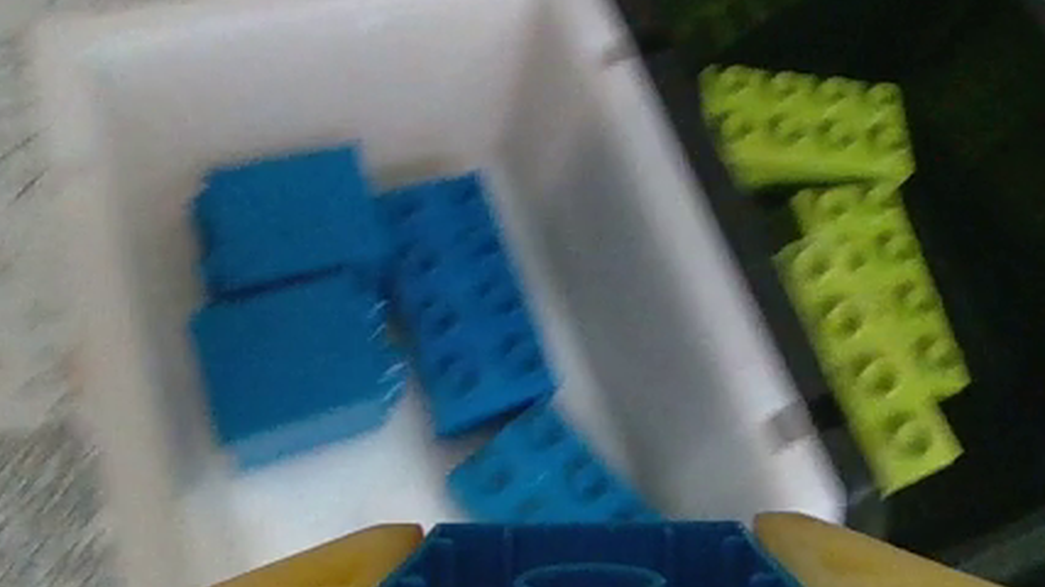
Suppose the frame were flipped horizontally; would the small blue plastic brick located at (304,372) then be rightward of the lime green plastic brick located at (789,128)?
=> Yes.
From the middle of the image, which direction, right or left, should a sideways sweep go so that it reaches the border having never met the small blue plastic brick located at (304,372)?
=> Right.
If a pan meant to centre the lime green plastic brick located at (789,128) went the right way but far too far, which edge of the view would the lime green plastic brick located at (789,128) drift toward, right or left?
=> Left.
